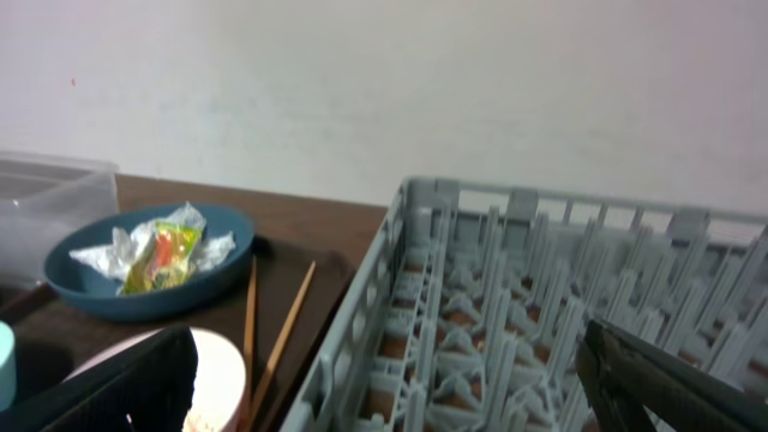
Which way should the end effector shift to line up with the brown serving tray at x=63, y=336, left or right?
left
In the direction the gripper is pointing, how far off is the brown serving tray at x=63, y=336?
20.2 cm
